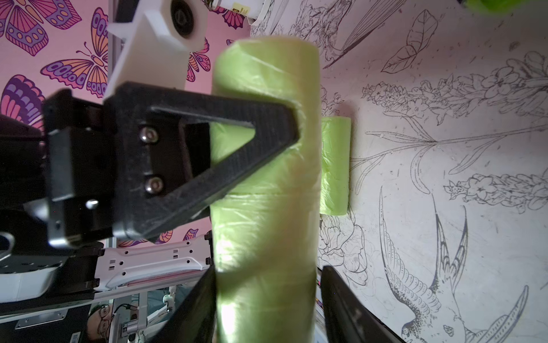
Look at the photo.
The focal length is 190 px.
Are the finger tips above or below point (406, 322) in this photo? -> above
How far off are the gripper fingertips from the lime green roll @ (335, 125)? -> ~22.2 cm
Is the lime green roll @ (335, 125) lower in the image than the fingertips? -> no
